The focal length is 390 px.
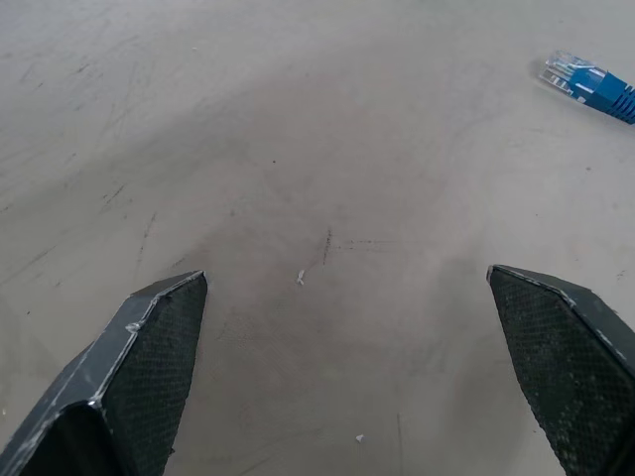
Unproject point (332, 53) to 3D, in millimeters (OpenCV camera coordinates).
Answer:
(8, -76, 159)

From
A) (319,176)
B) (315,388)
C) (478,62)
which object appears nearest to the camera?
(315,388)

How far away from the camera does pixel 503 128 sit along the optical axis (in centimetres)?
14.8

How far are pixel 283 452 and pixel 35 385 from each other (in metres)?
0.060

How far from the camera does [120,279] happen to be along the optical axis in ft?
0.341

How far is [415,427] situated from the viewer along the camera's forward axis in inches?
3.69

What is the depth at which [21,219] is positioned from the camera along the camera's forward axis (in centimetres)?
10.9

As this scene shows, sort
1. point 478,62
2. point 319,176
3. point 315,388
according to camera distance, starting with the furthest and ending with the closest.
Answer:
point 478,62 → point 319,176 → point 315,388

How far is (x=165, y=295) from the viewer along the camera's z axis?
0.076 m

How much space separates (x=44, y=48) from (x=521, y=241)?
18.2 centimetres

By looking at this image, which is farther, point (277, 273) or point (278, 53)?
point (278, 53)

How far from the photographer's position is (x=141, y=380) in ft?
0.219

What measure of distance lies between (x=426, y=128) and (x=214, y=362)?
0.108 metres

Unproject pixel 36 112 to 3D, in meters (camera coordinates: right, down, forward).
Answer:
(-0.092, -0.042, 0.129)

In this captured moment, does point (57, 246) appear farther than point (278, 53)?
No

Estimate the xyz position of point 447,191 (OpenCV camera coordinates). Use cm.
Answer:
(4.5, -1.6, 13.0)

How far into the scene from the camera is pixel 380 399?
96 millimetres

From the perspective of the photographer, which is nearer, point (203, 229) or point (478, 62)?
point (203, 229)

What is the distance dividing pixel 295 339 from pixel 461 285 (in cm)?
5.0

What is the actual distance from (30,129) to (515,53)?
193mm

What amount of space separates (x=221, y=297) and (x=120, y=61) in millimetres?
103

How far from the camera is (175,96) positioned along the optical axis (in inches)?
5.45

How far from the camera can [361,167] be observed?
131 millimetres
